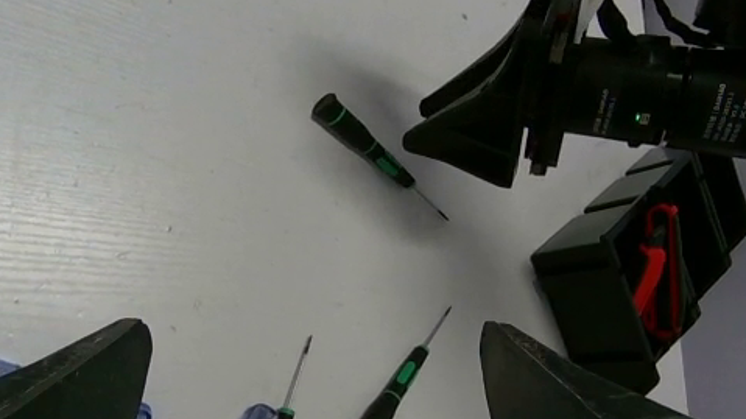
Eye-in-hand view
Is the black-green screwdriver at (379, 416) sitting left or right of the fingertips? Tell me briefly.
In this image, the black-green screwdriver at (379, 416) sits on the gripper's right.

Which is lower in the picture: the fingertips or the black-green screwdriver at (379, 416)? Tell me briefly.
The black-green screwdriver at (379, 416) is lower in the picture.

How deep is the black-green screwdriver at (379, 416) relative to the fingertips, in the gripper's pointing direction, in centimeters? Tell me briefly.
The axial distance from the jaws to the black-green screwdriver at (379, 416) is 9.9cm.

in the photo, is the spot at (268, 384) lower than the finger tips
Yes.

